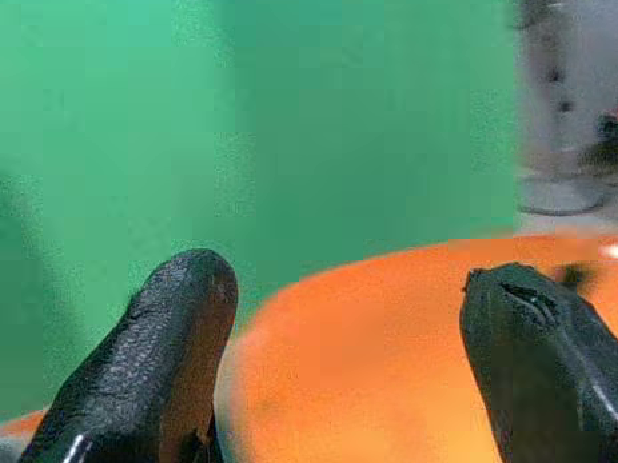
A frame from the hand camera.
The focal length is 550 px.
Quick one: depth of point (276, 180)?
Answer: 39.8 cm
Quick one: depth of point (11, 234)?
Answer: 34.8 cm
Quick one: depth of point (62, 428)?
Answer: 6.0 cm
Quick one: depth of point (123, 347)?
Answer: 6.8 cm
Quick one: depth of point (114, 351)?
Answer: 6.8 cm
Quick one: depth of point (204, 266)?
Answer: 8.9 cm
